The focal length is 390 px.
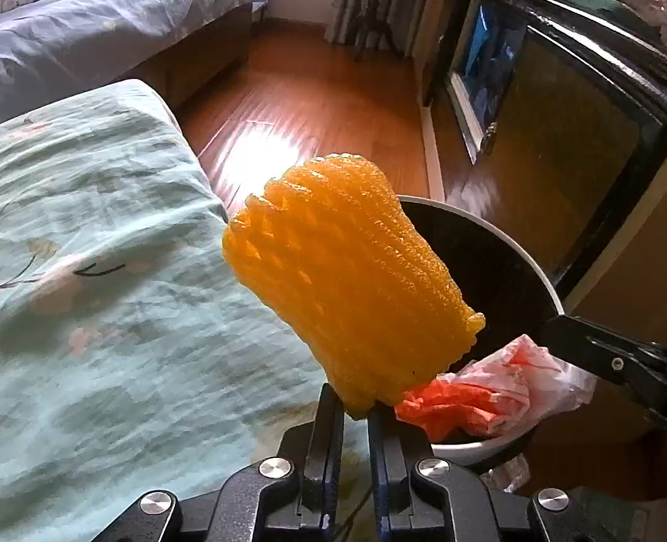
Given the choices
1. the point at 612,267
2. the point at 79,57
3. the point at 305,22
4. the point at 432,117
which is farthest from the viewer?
the point at 305,22

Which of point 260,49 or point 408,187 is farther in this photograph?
point 260,49

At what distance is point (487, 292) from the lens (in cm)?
30.3

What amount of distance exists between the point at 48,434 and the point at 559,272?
427 mm

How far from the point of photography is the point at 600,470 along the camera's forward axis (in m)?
0.592

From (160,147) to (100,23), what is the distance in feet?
2.278

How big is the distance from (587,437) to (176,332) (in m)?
0.794

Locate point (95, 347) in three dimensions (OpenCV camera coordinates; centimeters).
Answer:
(-10.2, 3.1, 14.2)

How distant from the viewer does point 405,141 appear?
51.62 inches

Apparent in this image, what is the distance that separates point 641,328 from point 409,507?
40.9cm

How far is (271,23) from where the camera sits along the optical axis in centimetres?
218.7

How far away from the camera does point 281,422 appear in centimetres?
13.5

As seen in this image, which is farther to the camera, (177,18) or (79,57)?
(177,18)

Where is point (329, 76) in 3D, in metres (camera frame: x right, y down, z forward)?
(-0.029, -0.914, 1.673)

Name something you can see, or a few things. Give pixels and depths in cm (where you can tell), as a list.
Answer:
- teal floral bed cover (54, 322): 14.4 cm
- orange foam fruit net (351, 284)
- dark cabinet (572, 164): 34.6 cm
- bag (496, 392)

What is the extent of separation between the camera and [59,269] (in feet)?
0.516

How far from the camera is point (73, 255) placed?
0.169 m

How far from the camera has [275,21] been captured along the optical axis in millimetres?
2176
